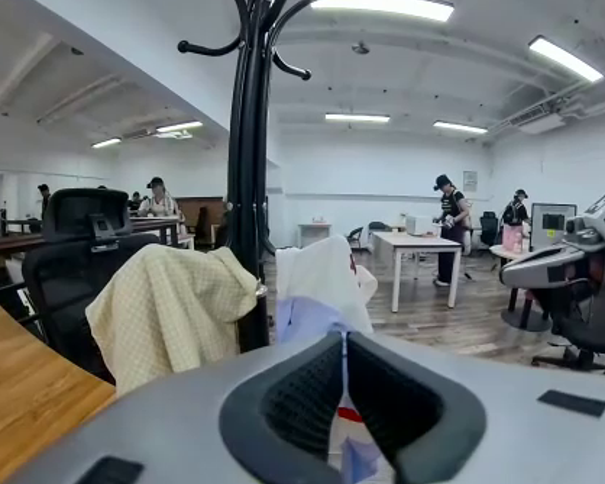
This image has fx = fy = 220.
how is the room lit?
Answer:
brightly, by ceiling strip lights
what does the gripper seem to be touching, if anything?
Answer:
some white and pale purple fabric
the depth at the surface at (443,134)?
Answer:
4.29 meters
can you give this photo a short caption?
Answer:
gripper at a coat rack in a busy workroom
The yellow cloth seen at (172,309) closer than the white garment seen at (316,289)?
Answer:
yes
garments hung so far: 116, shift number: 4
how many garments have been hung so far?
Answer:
116 garments
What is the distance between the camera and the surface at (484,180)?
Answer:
4.35 meters
